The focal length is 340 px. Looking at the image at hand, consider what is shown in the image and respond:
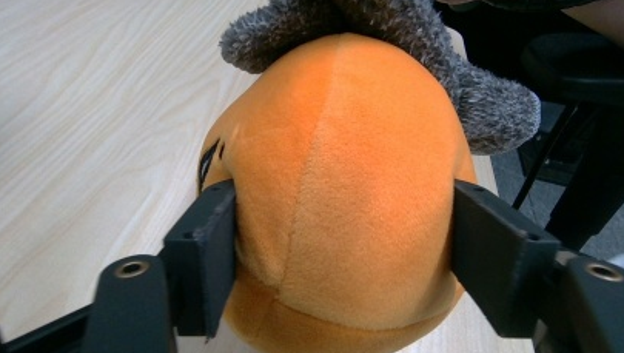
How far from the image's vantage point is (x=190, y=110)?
0.869ft

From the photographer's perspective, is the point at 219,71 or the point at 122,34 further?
the point at 122,34

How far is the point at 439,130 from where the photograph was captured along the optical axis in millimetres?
89

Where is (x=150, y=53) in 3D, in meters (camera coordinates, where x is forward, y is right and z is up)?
(0.313, -0.151, 0.115)

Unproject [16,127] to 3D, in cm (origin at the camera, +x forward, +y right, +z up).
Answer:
(23.4, -20.8, 3.5)

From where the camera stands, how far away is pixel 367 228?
0.077 m

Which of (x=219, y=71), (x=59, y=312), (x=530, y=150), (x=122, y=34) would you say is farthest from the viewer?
(x=530, y=150)

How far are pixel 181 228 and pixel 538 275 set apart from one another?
7.3 cm

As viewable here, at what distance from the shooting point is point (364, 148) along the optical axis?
8.0 cm

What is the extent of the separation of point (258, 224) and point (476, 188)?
0.192 ft

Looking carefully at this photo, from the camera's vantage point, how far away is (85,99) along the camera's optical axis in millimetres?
261

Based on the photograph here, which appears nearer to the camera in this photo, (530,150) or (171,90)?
(171,90)

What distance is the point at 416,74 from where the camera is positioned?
9.2 cm

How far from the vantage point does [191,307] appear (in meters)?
0.067

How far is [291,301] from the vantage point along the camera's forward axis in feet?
0.251

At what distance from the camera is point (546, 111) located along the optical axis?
1381mm

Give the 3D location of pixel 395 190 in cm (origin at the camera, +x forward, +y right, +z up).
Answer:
(8.0, 2.0, -0.3)

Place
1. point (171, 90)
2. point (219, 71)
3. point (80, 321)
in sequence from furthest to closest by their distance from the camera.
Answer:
1. point (219, 71)
2. point (171, 90)
3. point (80, 321)

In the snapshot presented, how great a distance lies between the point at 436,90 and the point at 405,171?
0.094 feet

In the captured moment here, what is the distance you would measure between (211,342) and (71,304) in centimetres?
7.2

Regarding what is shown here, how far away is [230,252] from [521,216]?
2.67 inches

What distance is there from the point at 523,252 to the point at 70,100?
0.309 metres
